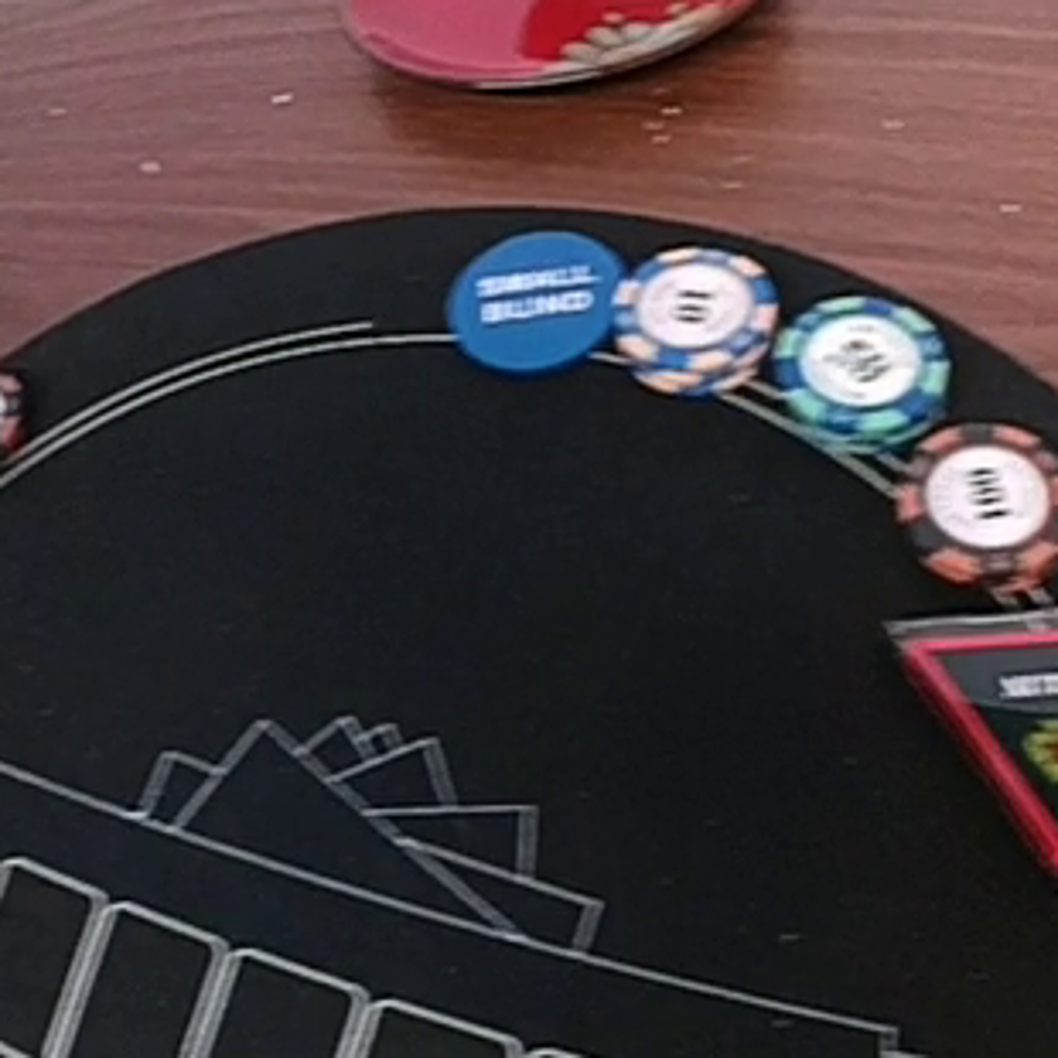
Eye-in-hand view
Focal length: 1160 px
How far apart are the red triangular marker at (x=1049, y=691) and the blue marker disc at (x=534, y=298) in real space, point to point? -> 167 millimeters.
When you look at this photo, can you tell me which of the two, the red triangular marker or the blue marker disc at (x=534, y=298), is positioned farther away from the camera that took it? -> The blue marker disc.
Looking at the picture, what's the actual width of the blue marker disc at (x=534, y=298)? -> 46 millimeters.
